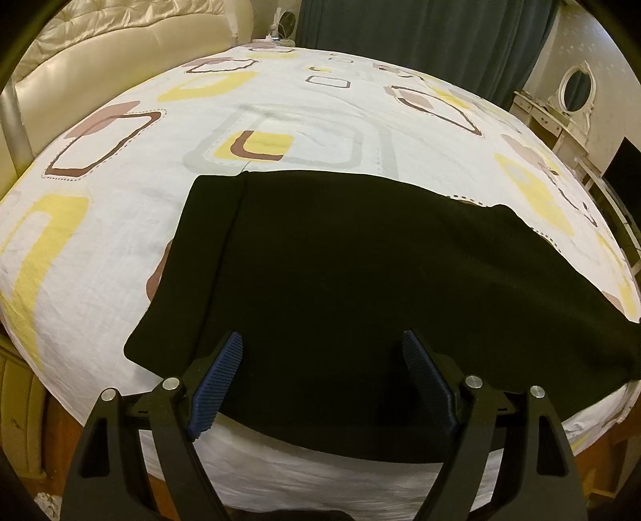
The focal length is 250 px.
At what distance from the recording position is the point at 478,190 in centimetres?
26.8

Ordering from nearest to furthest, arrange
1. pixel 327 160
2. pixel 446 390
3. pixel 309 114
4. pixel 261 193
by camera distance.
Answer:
pixel 446 390, pixel 261 193, pixel 327 160, pixel 309 114

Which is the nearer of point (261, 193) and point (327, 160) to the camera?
point (261, 193)

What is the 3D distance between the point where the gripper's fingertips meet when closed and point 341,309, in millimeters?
17

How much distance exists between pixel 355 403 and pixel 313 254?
0.090 metres

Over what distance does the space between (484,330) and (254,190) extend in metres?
0.196

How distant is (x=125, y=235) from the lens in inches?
6.33

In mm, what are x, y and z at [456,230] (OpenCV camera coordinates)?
(111, -31, 179)

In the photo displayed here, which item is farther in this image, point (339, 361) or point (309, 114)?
point (309, 114)

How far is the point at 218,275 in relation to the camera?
13.9cm

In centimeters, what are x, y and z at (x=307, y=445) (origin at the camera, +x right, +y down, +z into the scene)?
(-0.7, 8.6, 9.6)

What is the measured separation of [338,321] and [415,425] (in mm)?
74

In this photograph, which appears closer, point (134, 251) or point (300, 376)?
point (300, 376)

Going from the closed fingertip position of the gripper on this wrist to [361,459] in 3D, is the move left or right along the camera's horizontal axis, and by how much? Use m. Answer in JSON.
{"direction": "right", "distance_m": 0.021}

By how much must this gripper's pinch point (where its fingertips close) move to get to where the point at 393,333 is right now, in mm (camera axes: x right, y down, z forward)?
(41, 2, 2)

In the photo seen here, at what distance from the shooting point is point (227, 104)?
33.3 centimetres

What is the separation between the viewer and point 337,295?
0.141 meters

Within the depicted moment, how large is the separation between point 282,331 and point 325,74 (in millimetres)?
702

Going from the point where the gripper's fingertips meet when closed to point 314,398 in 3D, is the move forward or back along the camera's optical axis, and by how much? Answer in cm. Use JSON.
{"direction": "back", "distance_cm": 2.0}

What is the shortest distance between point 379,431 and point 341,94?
0.541 meters

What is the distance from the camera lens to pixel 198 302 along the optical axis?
0.422 ft

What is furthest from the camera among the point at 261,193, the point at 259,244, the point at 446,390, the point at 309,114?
the point at 309,114

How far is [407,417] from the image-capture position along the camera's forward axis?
0.107 m

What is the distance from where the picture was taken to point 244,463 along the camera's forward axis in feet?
0.317

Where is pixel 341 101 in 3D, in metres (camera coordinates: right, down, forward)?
(0.034, -0.311, 0.382)

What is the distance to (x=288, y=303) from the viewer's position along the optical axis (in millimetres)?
136
